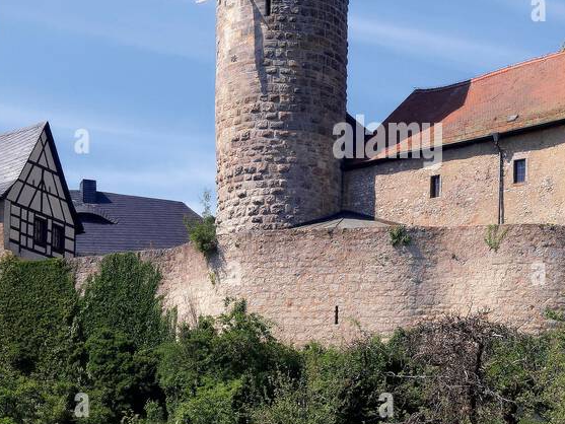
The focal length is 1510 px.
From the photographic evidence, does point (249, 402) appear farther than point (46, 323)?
No

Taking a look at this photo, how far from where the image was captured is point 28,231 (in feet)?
118

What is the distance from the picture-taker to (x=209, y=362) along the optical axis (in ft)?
95.8

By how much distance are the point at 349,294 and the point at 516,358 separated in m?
7.25

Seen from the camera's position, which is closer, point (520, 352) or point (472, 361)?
point (472, 361)

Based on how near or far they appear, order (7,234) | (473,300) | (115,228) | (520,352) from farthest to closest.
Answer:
(115,228) > (7,234) > (473,300) > (520,352)

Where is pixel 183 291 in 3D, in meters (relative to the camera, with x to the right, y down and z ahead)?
(-2.09, 1.68, 32.24)

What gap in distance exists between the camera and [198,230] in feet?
104

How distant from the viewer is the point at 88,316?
3281 centimetres

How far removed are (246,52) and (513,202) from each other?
22.8 ft

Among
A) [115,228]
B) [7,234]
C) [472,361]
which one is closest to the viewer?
[472,361]

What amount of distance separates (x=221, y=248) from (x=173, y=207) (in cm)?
1917

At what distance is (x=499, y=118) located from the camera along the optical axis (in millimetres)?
35049

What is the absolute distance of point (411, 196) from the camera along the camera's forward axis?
35717 millimetres

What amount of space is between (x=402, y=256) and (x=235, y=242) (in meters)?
3.62

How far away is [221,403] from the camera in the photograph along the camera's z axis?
26.0 m

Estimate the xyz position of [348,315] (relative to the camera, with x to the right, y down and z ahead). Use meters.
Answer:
(1.30, 2.05, 29.89)

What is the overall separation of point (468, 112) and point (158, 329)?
31.8ft

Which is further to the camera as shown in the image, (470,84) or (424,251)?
(470,84)

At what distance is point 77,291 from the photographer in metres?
33.4

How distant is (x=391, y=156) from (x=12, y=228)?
29.3ft

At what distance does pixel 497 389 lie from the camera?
60.1 feet

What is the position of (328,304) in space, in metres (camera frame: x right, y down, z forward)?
(0.91, 1.85, 30.13)
